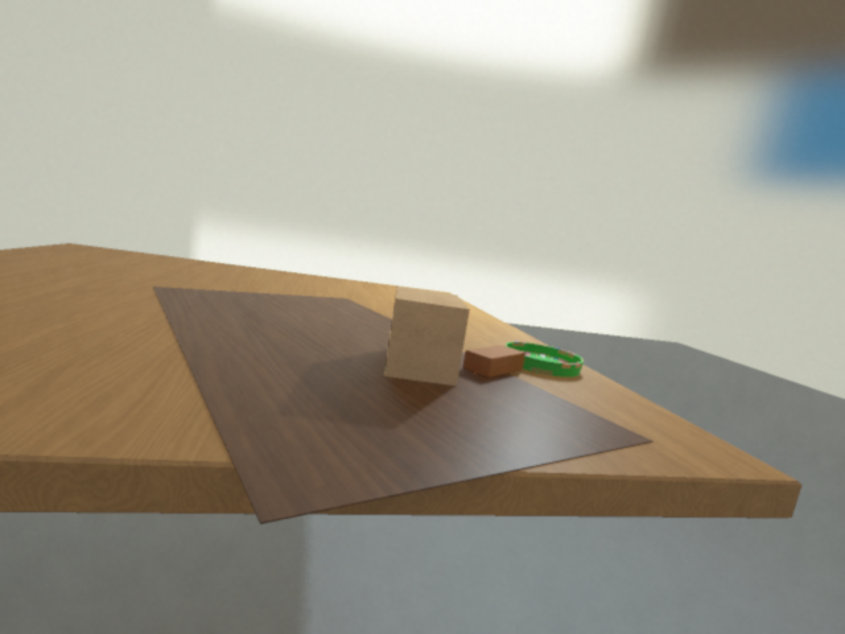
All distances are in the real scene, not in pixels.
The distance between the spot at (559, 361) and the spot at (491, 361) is 15.1 centimetres.
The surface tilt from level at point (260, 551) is 0 deg.
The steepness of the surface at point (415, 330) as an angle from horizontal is 90 deg.
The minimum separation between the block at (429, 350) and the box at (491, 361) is 1.3 centimetres.
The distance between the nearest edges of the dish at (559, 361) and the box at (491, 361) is 0.8 centimetres.
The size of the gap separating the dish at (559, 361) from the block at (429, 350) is 7.5 centimetres.
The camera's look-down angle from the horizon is 10 deg.
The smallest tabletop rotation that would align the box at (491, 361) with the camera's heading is 40 deg.
